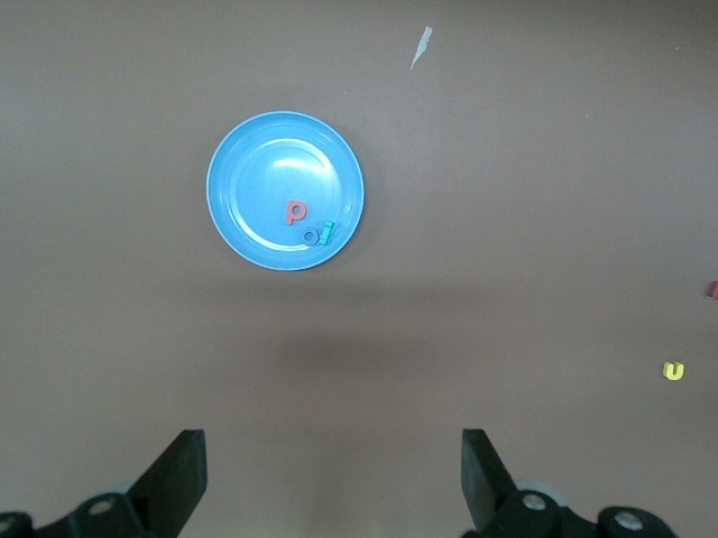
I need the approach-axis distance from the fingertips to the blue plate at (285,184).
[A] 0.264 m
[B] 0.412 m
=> B
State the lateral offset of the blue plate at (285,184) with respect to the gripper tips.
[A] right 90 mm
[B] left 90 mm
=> B
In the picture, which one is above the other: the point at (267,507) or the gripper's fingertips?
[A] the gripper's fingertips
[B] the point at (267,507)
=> A
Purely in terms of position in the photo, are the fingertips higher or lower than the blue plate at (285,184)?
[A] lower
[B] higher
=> A
